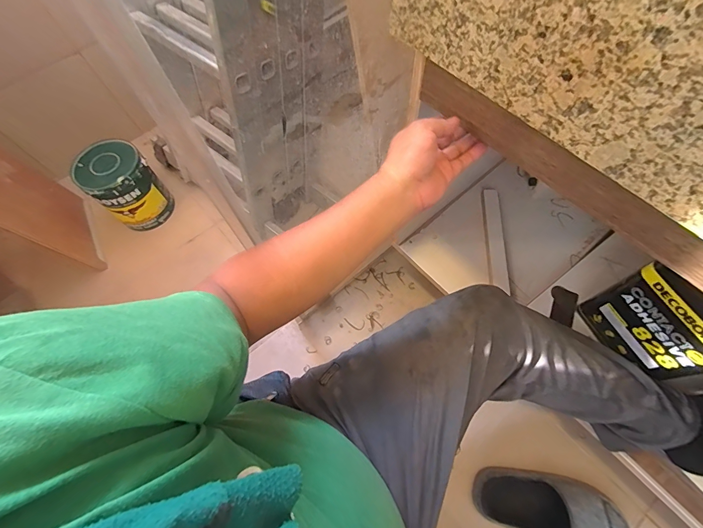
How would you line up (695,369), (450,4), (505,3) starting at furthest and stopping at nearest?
(695,369)
(450,4)
(505,3)

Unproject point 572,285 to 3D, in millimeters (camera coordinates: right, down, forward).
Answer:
(454, 44, 719)

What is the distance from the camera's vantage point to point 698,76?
0.213m

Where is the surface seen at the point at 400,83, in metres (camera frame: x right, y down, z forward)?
(0.069, -0.252, 0.490)

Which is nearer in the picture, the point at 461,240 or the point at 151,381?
the point at 151,381

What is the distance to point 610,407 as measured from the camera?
0.536m

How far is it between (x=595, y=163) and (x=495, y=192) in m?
0.585

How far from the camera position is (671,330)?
51.7cm

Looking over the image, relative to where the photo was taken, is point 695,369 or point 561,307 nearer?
point 695,369

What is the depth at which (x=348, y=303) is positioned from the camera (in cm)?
91.9

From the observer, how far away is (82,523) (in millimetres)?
139

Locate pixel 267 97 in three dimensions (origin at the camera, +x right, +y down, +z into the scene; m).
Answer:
(-0.165, -0.327, 0.690)

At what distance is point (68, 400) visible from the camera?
0.156 m

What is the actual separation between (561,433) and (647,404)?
0.269 m

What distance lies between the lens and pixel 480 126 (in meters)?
0.398

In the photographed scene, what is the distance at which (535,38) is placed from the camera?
0.273 meters

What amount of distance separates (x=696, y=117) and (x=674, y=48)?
0.154ft

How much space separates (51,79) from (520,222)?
135.2cm

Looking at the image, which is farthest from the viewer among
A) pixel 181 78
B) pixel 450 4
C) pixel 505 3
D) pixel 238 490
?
pixel 181 78

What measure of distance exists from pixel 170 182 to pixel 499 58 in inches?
44.78

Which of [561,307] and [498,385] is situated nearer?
[498,385]

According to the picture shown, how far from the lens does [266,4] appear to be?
58.3 centimetres

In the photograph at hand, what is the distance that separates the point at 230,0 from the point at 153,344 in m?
0.562
